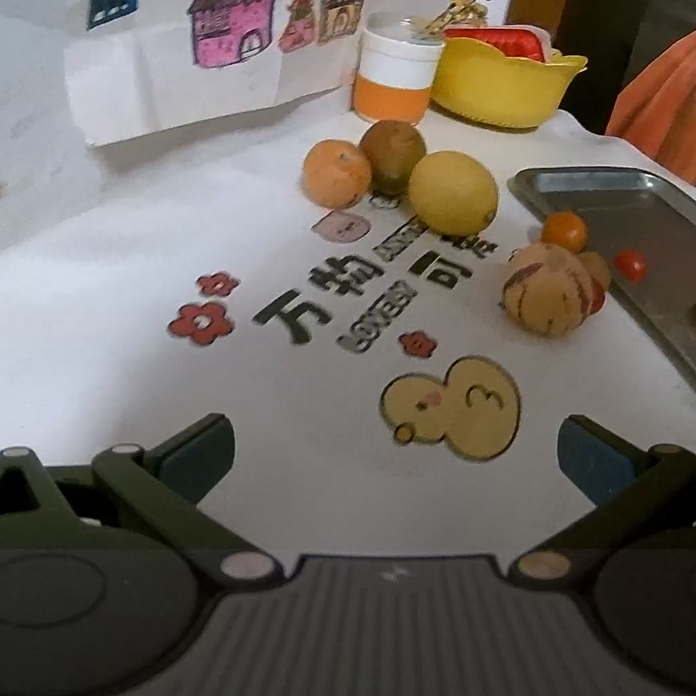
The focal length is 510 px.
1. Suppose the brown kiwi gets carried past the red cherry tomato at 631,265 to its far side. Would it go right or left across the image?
right
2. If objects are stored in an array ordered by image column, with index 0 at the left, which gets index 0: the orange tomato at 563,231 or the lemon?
the lemon
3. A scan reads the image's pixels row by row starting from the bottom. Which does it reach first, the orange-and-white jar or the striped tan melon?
the striped tan melon
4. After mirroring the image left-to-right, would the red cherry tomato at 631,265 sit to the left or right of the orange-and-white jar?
left
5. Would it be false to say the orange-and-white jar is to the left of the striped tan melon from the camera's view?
no
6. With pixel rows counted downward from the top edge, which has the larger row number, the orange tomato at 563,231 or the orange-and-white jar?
the orange tomato
